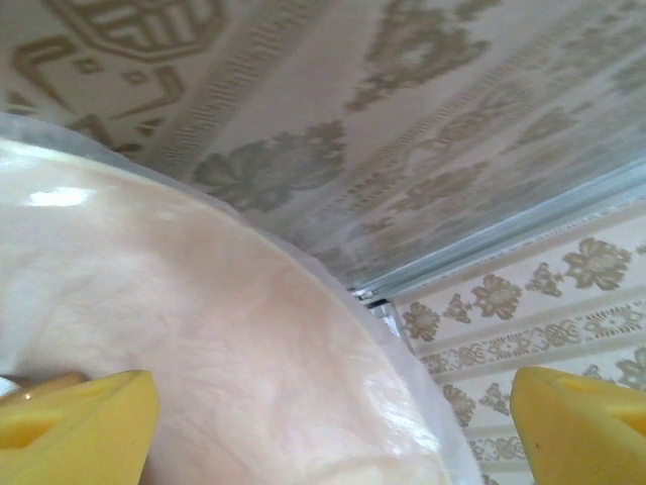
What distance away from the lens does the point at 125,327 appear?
0.17 m

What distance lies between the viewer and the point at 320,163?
158mm

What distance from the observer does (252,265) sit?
0.13 meters

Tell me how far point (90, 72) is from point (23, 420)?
68 mm

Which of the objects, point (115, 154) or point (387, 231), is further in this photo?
point (387, 231)

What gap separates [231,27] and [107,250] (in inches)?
3.23

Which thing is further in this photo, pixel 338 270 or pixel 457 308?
pixel 457 308

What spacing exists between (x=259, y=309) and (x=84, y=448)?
82 mm

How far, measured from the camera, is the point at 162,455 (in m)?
0.23

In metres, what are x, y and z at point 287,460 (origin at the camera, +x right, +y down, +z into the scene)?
(-0.020, 0.108, 0.194)

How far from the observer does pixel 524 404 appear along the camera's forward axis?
0.291 feet

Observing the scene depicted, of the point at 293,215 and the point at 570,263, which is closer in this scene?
the point at 293,215

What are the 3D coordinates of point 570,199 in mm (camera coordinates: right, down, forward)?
(294, -52, 469)

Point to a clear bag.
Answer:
(424, 394)

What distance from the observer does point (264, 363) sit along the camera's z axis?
0.17 meters

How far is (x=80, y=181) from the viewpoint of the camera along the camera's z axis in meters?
0.10

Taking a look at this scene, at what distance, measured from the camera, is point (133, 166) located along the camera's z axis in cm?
10.5

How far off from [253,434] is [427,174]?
16.6 centimetres
